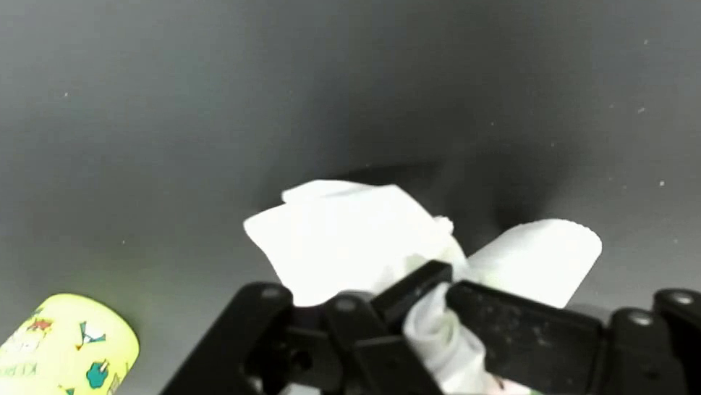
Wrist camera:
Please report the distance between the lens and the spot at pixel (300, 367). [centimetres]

I'd say 10 centimetres.

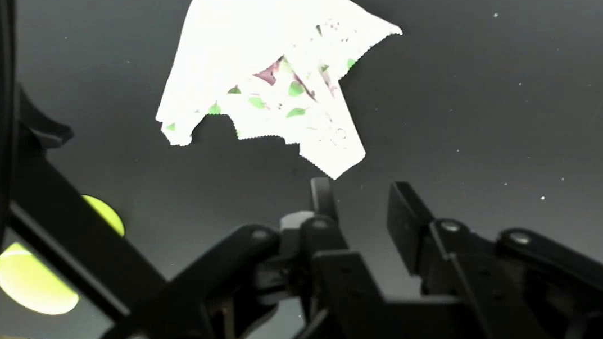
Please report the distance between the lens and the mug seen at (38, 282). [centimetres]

I'd say 41 centimetres.

